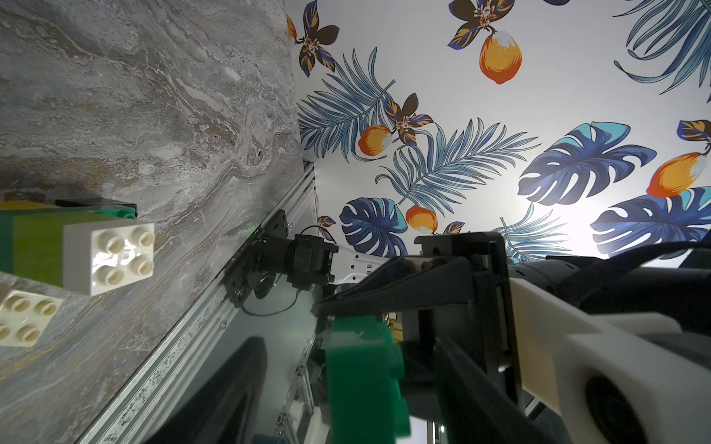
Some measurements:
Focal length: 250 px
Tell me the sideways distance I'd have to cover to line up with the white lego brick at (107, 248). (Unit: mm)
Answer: Left 126 mm.
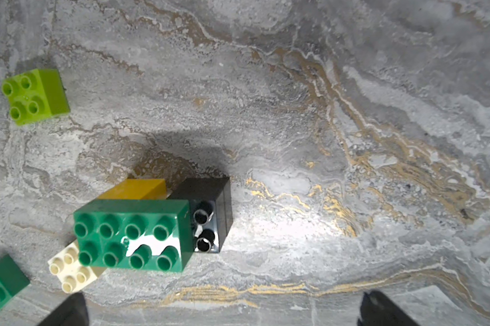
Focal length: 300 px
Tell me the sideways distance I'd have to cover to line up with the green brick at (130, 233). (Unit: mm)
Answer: Left 54 mm.
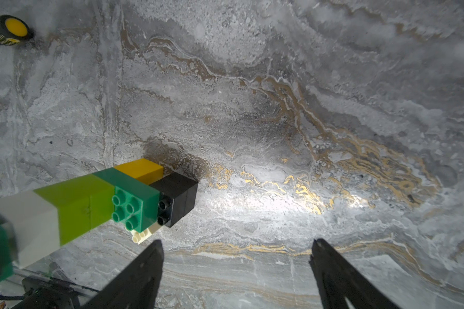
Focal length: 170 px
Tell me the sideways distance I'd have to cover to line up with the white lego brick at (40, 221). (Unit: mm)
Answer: Left 127 mm.
